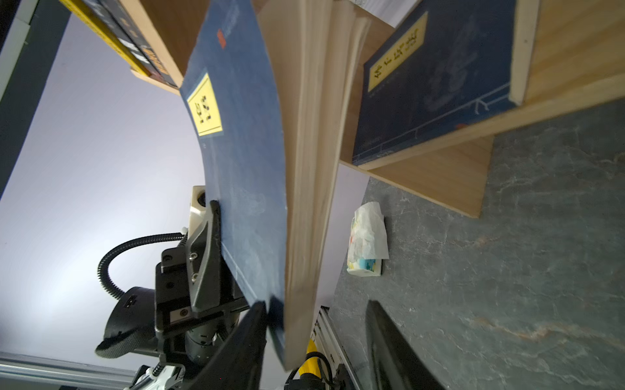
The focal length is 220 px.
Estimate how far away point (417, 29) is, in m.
0.202
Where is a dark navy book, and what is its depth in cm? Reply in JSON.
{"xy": [437, 73], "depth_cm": 16.3}
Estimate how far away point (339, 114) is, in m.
0.077
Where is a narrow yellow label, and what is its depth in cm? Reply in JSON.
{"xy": [407, 45], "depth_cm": 21.5}
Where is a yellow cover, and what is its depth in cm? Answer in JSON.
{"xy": [83, 12], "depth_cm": 14.1}
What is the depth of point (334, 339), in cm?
61.4
